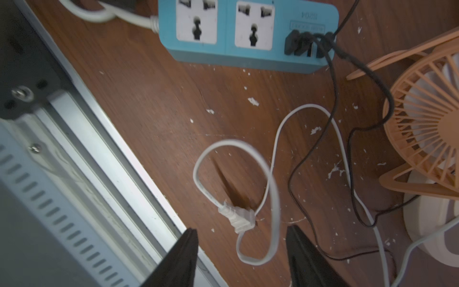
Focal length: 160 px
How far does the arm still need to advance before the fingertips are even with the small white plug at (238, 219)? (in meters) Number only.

0.067

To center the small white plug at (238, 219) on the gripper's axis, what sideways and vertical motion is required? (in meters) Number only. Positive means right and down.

0.005, 0.067

